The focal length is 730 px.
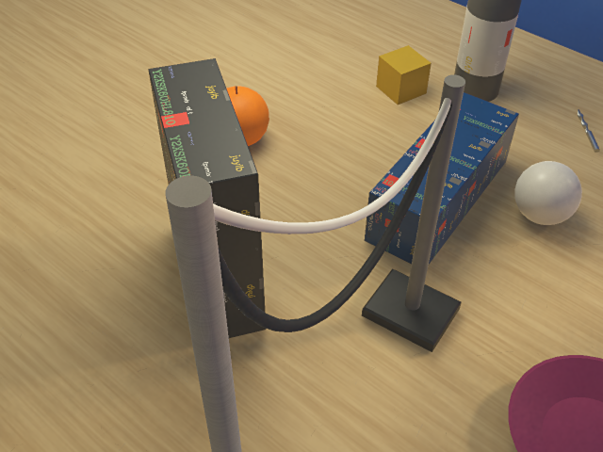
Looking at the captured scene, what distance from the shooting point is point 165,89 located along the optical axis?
610 millimetres

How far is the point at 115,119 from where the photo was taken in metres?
0.898

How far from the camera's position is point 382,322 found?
68.0 cm

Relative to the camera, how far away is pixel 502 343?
676mm

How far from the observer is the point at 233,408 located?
0.376 metres

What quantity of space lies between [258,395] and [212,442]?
9.47 inches

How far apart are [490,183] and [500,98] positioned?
16.3 centimetres

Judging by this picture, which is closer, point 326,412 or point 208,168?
point 208,168

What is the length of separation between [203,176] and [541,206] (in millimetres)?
374

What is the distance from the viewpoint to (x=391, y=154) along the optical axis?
2.808ft

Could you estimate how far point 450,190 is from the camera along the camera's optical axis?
28.03 inches

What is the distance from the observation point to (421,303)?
0.688 metres

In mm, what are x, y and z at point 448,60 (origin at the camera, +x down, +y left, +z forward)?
(-223, -198, 989)

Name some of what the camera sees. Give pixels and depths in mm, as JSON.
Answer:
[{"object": "block", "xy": [402, 74], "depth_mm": 889}, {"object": "box", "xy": [215, 158], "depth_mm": 551}]

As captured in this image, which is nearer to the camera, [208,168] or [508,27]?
[208,168]

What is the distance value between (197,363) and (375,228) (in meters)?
0.418

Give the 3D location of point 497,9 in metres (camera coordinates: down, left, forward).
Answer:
(-0.245, -0.223, 0.830)

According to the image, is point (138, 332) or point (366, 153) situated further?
point (366, 153)
